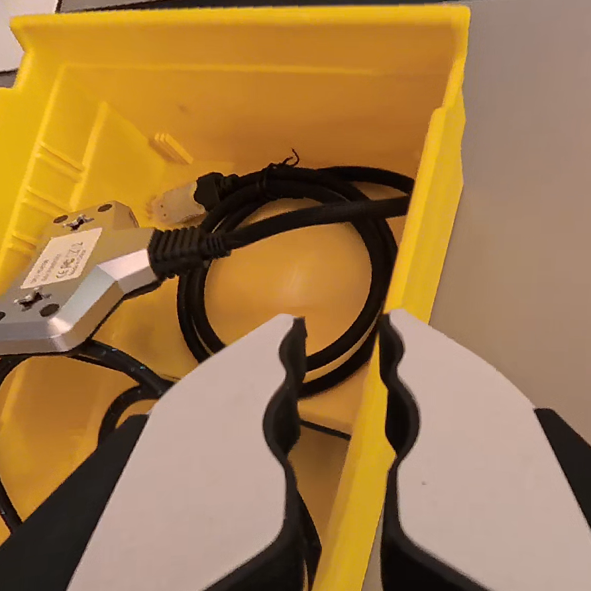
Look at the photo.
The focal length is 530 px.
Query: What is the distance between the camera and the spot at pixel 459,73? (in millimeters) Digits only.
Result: 187
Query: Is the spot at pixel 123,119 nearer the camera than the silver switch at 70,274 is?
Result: no
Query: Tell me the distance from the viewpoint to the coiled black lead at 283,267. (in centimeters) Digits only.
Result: 29.8
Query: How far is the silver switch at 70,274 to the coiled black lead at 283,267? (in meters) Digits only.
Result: 0.110
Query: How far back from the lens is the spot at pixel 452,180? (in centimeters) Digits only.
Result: 22.8
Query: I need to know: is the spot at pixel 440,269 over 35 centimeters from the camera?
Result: no
